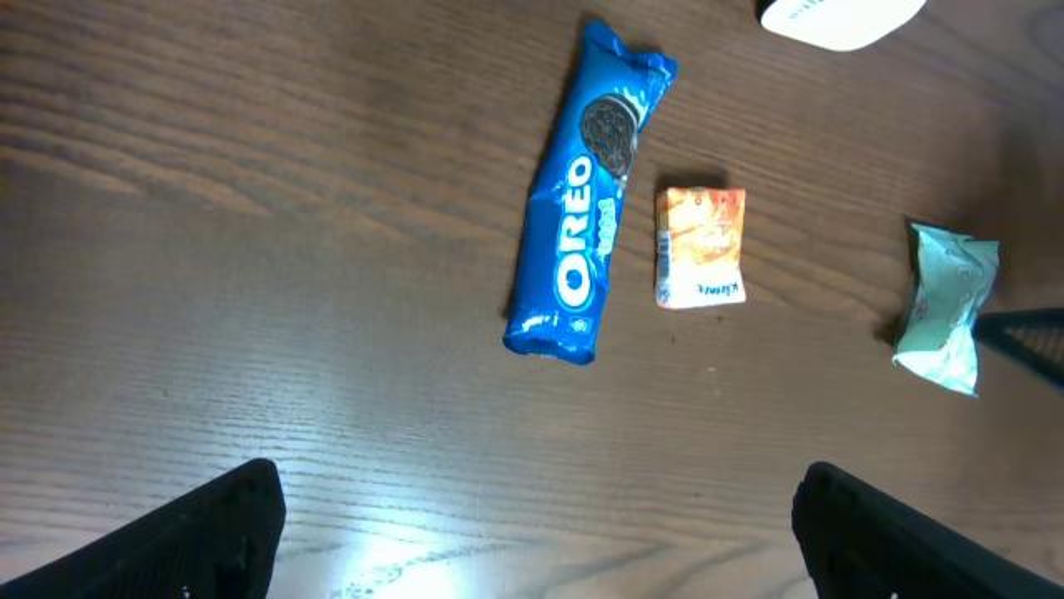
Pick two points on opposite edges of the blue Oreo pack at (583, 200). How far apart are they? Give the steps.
True size ≈ 18.7 cm
Endpoints: (539, 353), (627, 50)
Size in pixels = √((627 - 539)² + (353 - 50)²) = 316 px
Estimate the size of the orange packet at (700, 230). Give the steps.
True size ≈ 7.2 cm
Endpoints: (700, 188), (700, 305)
Size in pixels = 305 - 188 = 117 px
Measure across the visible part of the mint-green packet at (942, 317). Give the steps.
True size ≈ 11.5 cm
Endpoints: (931, 379), (957, 235)
Size in pixels = √((957 - 931)² + (379 - 235)²) = 146 px
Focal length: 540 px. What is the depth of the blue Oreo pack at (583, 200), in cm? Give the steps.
Depth = focal length · true size / size in pixels = 540 · 18.7 / 316 = 32.0 cm
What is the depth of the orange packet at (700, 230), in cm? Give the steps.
Depth = focal length · true size / size in pixels = 540 · 7.2 / 117 = 33.2 cm
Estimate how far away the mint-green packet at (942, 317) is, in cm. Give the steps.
Depth = focal length · true size / size in pixels = 540 · 11.5 / 146 = 42.5 cm
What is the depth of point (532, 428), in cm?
34.4
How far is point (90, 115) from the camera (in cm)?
26.4
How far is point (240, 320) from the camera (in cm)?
29.1
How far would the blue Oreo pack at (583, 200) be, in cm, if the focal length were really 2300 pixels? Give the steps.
Depth = focal length · true size / size in pixels = 2300 · 18.7 / 316 = 136.1 cm
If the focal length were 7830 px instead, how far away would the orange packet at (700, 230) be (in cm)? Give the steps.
Depth = focal length · true size / size in pixels = 7830 · 7.2 / 117 = 481.8 cm
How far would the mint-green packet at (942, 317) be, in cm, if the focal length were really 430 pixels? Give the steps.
Depth = focal length · true size / size in pixels = 430 · 11.5 / 146 = 33.9 cm
